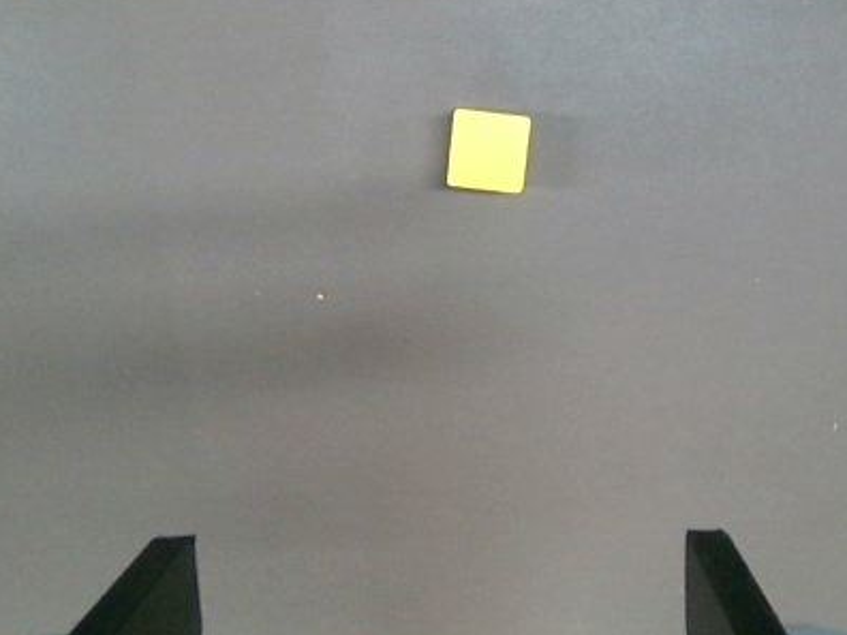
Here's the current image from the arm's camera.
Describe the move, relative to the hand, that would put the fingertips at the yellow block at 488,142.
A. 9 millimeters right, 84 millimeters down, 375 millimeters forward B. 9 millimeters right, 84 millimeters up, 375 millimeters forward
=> B
